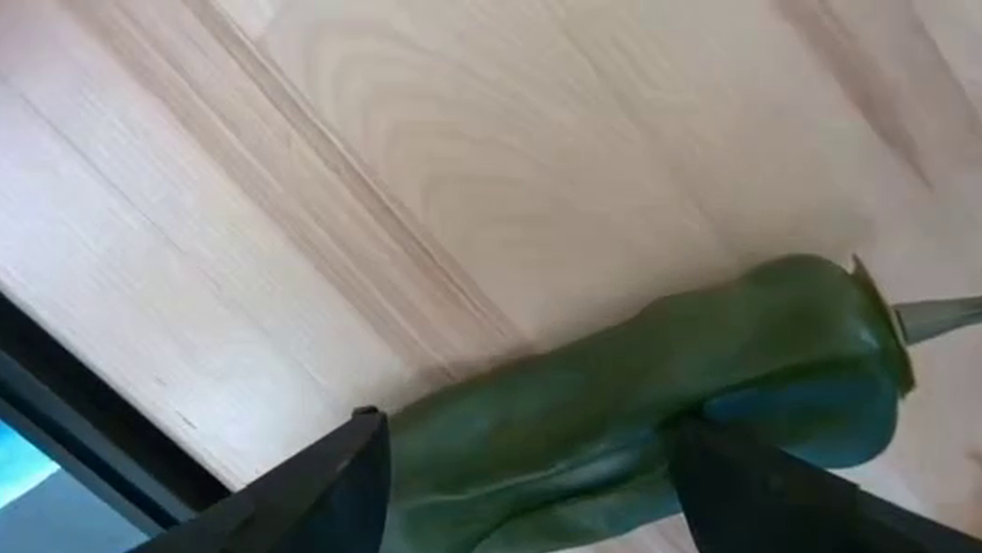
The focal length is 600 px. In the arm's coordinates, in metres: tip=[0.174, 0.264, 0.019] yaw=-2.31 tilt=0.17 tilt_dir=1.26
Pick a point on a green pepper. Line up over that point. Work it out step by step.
Green pepper: at (770, 352)
Going straight down, the gripper lands at: (552, 431)
Error right in the image ≈ 0.035 m
Error up in the image ≈ 0.017 m
Image right, in the arm's axes = (cos(yaw), sin(yaw)) = (cos(-2.31), sin(-2.31)) = (-0.674, -0.739)
Image up, in the arm's axes = (-sin(yaw), cos(yaw)) = (0.739, -0.674)
Move = error right · image right + error up · image up = 0.035 · (-0.674, -0.739) + 0.017 · (0.739, -0.674) = (-0.011, -0.037) m
Goal = tip + move = (0.174, 0.264) + (-0.011, -0.037) = (0.163, 0.227) m
Distance to move = √((-0.011)² + (-0.037)²) = 0.039 m
Lined up already (within 0.02 m)? 0.039 ≥ 0.02, so no
